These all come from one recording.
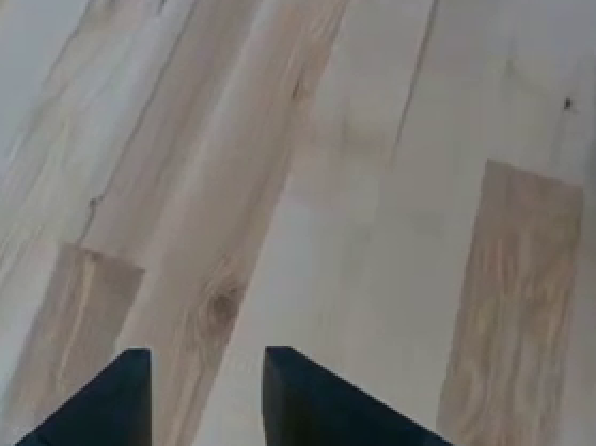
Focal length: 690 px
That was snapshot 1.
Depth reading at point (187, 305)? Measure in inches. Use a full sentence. Looking through the camera, point (187, 305) is about 11.5 inches away.
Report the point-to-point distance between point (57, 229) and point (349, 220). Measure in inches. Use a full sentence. The segment joining point (57, 229) and point (349, 220) has a length of 5.2 inches.
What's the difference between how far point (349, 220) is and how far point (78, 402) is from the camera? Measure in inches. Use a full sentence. Relative to the camera, point (349, 220) is deeper than point (78, 402) by 9.8 inches.
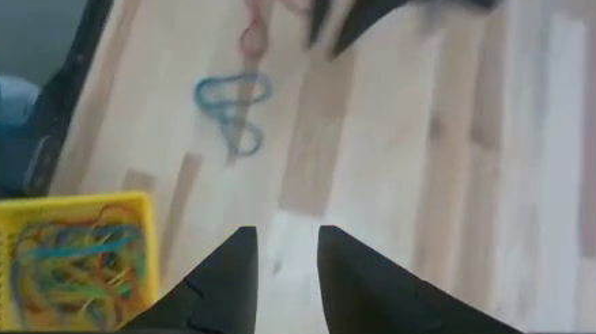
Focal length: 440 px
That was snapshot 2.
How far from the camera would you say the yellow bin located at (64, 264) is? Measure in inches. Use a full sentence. The distance from the camera to the yellow bin located at (64, 264) is 12.2 inches.
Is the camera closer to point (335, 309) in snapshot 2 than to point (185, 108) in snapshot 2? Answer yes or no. Yes.
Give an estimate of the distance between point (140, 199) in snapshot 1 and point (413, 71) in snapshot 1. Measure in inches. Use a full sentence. The distance from point (140, 199) in snapshot 1 to point (413, 71) in snapshot 1 is 6.3 inches.
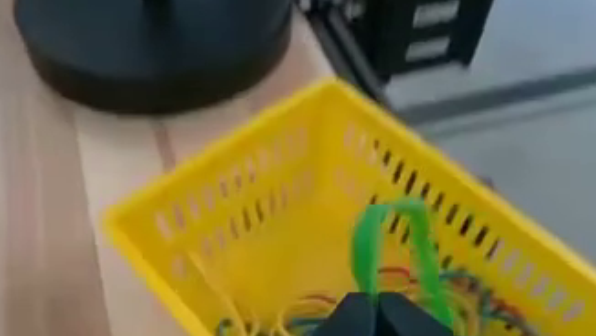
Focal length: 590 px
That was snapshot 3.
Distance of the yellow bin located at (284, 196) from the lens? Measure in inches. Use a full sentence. The yellow bin located at (284, 196) is at a depth of 10.2 inches.
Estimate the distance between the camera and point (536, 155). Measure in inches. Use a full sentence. The image puts point (536, 155) at a depth of 54.1 inches.
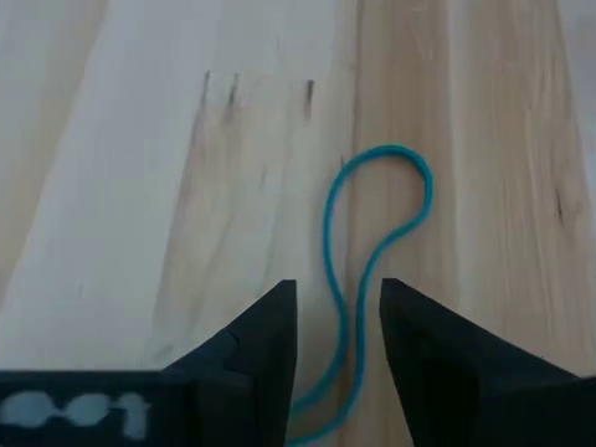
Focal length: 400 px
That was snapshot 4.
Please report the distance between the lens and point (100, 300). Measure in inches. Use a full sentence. The z-distance from the camera to point (100, 300) is 4.5 inches.
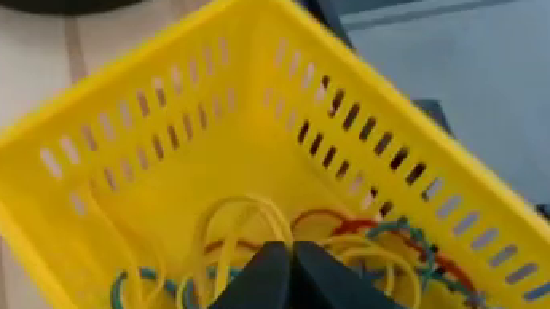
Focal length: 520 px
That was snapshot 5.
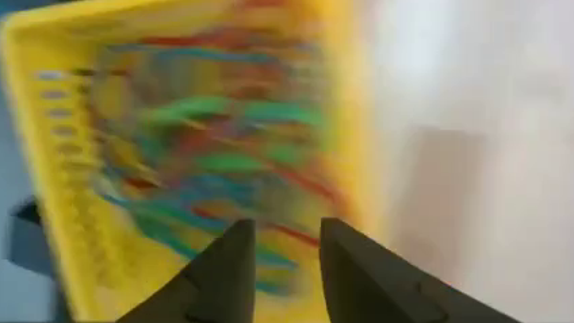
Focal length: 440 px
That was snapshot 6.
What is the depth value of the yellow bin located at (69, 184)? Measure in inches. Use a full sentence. The camera sees the yellow bin located at (69, 184) at a depth of 6.1 inches.
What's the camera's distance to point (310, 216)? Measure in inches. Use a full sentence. From the lens, point (310, 216) is about 7.6 inches away.
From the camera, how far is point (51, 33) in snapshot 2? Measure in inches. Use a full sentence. Point (51, 33) in snapshot 2 appears at a camera distance of 15.1 inches.
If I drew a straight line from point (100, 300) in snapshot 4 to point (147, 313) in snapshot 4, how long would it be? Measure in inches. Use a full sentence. Between point (100, 300) in snapshot 4 and point (147, 313) in snapshot 4, the distance is 0.6 inches.
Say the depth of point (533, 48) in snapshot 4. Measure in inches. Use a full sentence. Measured from the camera, point (533, 48) in snapshot 4 is 5.8 inches away.
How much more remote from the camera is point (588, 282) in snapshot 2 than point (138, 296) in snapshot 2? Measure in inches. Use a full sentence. With point (138, 296) in snapshot 2 set to zero depth, point (588, 282) in snapshot 2 sits at 6.1 inches.
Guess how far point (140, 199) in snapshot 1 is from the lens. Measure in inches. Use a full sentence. The camera is separated from point (140, 199) in snapshot 1 by 12.3 inches.
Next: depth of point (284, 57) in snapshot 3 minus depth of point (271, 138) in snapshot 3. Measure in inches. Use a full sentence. The front-to-back separation from point (271, 138) in snapshot 3 back to point (284, 57) in snapshot 3 is 4.3 inches.
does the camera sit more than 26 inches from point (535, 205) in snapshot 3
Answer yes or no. Yes.
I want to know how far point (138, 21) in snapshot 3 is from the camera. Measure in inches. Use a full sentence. Point (138, 21) in snapshot 3 is at a depth of 13.0 inches.
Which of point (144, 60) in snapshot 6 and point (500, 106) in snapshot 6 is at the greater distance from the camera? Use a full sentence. Of point (144, 60) in snapshot 6 and point (500, 106) in snapshot 6, the camera is farther from point (500, 106) in snapshot 6.
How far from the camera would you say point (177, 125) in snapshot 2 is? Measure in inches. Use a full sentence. Looking through the camera, point (177, 125) in snapshot 2 is about 14.8 inches away.
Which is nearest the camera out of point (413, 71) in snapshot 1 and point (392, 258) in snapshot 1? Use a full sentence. Between point (413, 71) in snapshot 1 and point (392, 258) in snapshot 1, the one that comes first in depth is point (392, 258) in snapshot 1.
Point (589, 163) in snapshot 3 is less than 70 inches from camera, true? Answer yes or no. Yes.
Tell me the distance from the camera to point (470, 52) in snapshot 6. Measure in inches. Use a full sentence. The z-distance from the camera to point (470, 52) in snapshot 6 is 8.0 inches.
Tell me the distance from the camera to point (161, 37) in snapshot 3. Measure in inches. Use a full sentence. The camera is separated from point (161, 37) in snapshot 3 by 12.6 inches.
